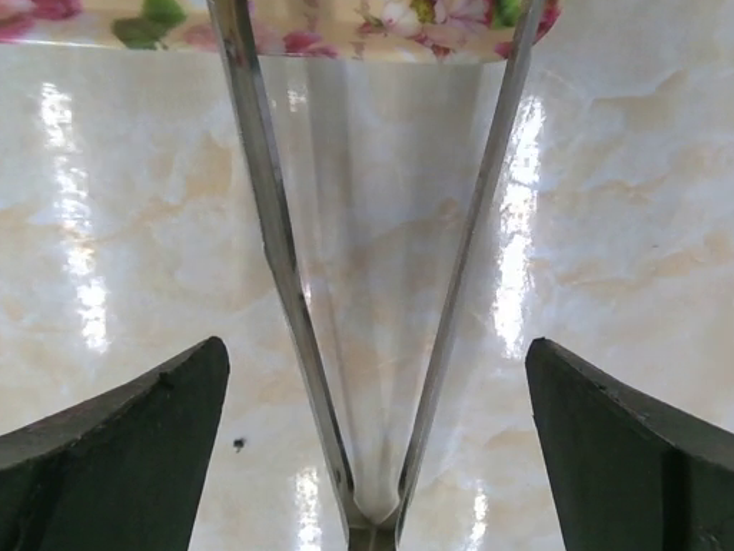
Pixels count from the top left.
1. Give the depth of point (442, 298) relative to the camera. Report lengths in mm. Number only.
197
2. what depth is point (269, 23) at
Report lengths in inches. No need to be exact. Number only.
6
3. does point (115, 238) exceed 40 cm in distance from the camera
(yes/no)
No.
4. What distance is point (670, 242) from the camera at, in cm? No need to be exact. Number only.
19
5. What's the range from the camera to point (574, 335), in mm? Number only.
200
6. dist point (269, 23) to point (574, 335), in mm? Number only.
145
